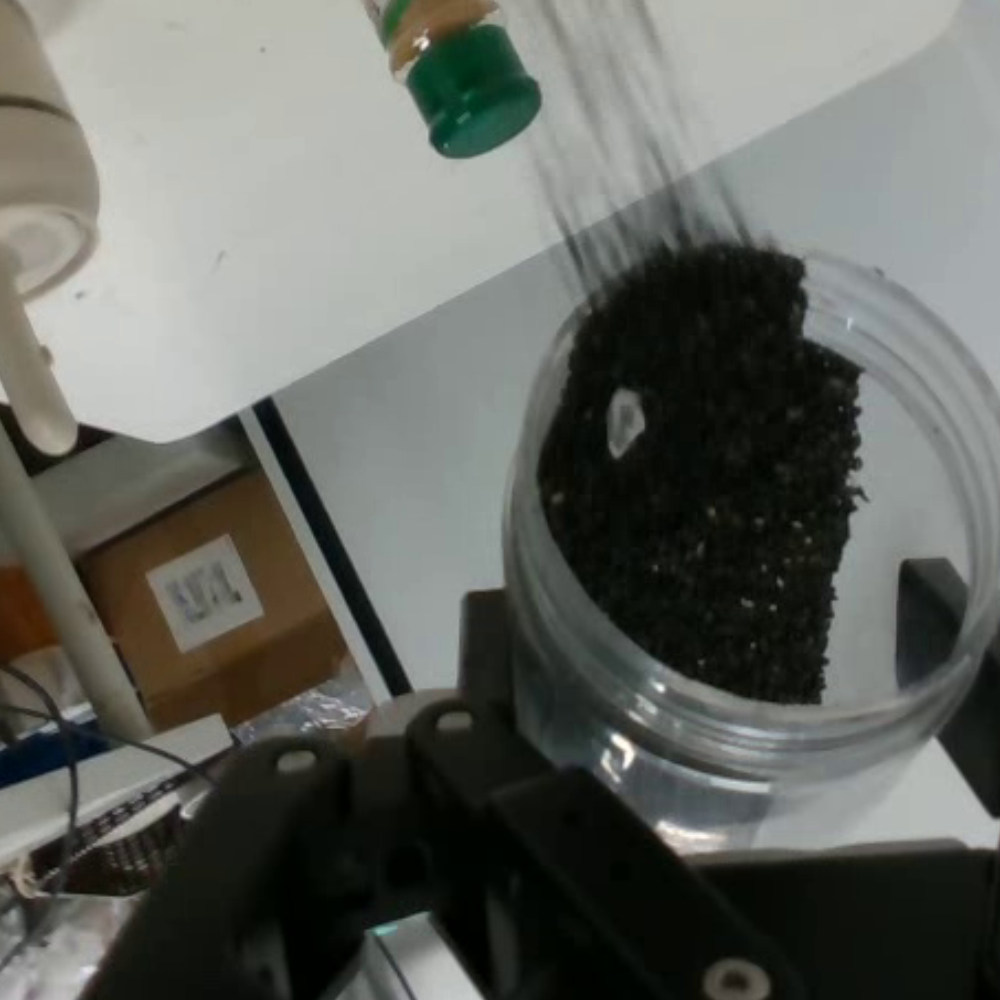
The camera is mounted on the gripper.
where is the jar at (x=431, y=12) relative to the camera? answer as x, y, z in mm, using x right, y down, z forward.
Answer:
(-21, -133, 384)
